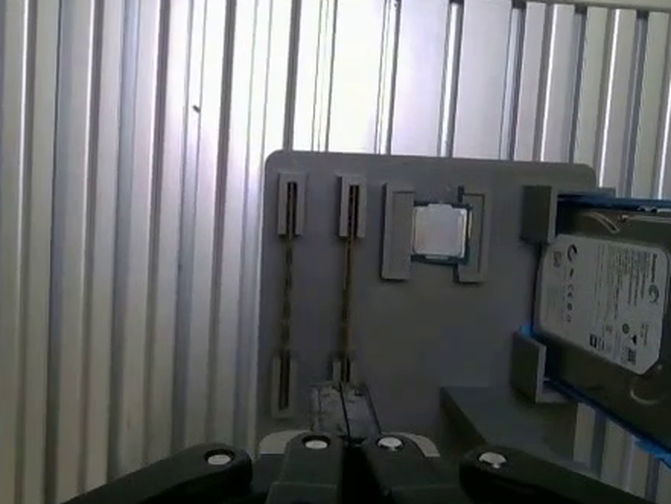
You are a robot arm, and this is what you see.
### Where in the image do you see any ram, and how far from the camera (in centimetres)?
(344, 299), 37.0 cm

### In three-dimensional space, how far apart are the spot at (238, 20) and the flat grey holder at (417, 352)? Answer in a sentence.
The distance of the spot at (238, 20) from the flat grey holder at (417, 352) is about 23.2 cm.

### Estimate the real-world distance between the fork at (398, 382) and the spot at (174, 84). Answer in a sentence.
No fork in view, so I can't say.

